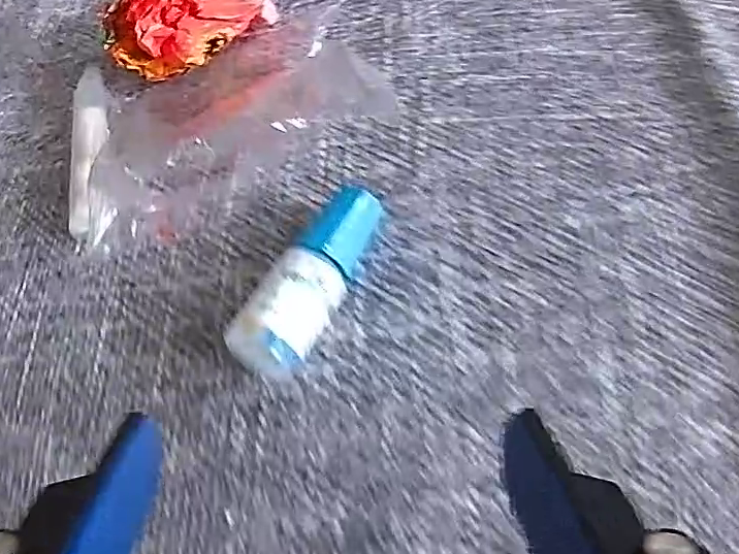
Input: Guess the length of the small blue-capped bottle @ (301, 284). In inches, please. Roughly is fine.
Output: close to 2 inches
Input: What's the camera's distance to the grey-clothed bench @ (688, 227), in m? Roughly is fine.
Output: Close to 0.16 metres.
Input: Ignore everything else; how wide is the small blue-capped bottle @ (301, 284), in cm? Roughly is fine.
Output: 2 centimetres wide.
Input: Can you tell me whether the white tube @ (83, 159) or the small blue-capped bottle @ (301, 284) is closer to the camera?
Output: The small blue-capped bottle is the nearer one.
